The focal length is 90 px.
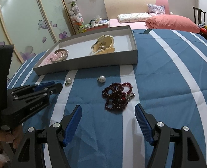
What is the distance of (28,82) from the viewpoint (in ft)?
0.899

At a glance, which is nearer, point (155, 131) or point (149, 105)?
point (155, 131)

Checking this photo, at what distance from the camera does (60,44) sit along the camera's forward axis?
39.1 centimetres

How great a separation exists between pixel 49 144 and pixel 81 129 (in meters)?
0.083

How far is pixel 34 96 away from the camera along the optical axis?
0.118m

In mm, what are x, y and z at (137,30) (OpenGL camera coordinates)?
(141, 229, -337)

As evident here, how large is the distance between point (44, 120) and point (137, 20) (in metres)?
1.843

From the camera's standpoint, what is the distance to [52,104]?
176mm

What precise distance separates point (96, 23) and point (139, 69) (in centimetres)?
200.5

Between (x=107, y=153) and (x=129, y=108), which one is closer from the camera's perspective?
(x=107, y=153)

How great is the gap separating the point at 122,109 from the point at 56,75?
20.5cm

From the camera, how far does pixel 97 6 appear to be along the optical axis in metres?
1.577

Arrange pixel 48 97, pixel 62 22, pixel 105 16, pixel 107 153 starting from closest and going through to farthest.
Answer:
pixel 107 153 → pixel 48 97 → pixel 62 22 → pixel 105 16

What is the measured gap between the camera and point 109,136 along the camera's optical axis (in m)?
0.114

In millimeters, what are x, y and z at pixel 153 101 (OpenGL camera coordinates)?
(76, -27, -130)

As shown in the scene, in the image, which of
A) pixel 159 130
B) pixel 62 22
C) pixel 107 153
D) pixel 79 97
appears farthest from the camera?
pixel 62 22

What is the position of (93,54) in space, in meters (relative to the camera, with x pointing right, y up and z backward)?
(-0.029, 0.084, -0.262)

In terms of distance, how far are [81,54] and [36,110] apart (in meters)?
0.229

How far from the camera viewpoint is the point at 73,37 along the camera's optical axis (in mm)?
370

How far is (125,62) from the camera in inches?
7.60

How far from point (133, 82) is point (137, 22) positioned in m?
1.672

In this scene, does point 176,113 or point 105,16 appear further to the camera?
point 105,16

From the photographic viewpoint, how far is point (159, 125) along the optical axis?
0.064 metres
